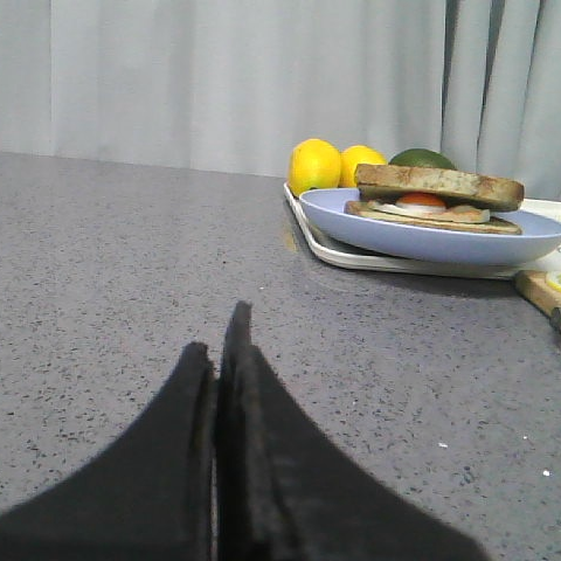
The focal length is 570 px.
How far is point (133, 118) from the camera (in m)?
0.76
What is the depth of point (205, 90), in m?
0.75
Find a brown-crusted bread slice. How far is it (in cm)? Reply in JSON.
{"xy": [438, 184], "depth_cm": 48.3}
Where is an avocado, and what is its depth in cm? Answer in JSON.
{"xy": [420, 158], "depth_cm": 66.0}
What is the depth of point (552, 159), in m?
0.79
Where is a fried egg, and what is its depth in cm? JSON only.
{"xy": [422, 200], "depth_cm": 50.0}
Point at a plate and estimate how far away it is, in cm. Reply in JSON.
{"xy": [415, 233], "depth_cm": 41.7}
